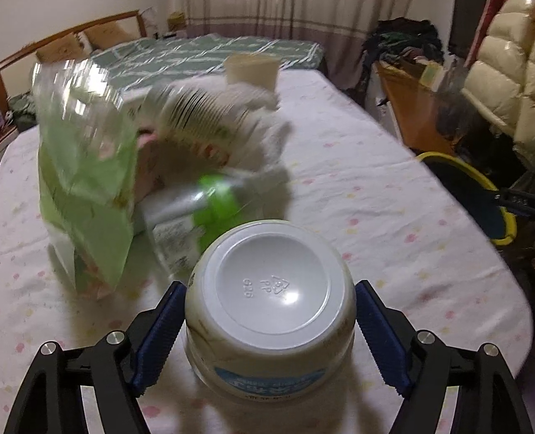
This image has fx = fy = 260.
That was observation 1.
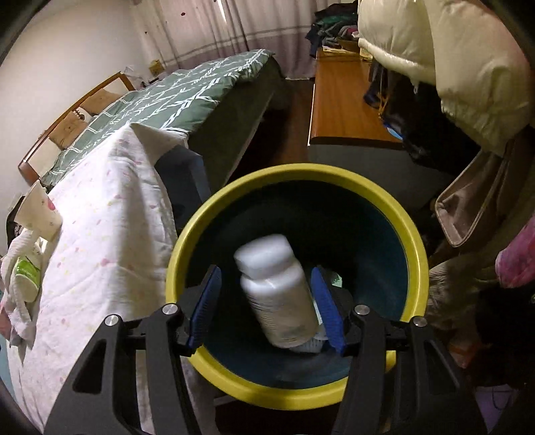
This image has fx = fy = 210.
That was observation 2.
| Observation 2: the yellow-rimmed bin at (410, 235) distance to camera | 15 centimetres |
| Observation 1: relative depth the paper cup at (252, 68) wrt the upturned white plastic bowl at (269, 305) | 18 centimetres |
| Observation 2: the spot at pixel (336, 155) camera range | 47 centimetres |
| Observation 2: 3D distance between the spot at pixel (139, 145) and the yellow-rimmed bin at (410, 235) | 39 centimetres |
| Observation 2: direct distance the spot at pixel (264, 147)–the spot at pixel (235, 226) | 138 centimetres |
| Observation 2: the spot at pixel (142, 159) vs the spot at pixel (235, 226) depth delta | 4 centimetres |
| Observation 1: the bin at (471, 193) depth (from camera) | 40 centimetres |
